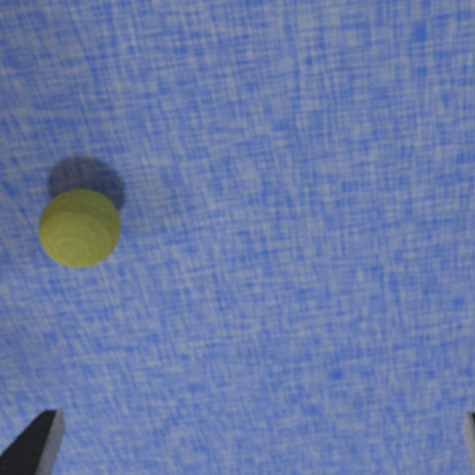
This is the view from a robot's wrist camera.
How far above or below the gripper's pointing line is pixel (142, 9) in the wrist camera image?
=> It's 0.4 centimeters up.
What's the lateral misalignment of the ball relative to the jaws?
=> Just about 9.2 centimeters to the left.
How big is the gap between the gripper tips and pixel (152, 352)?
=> 31.6 centimeters away.
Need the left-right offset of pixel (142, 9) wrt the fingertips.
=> Roughly 5.7 centimeters to the left.
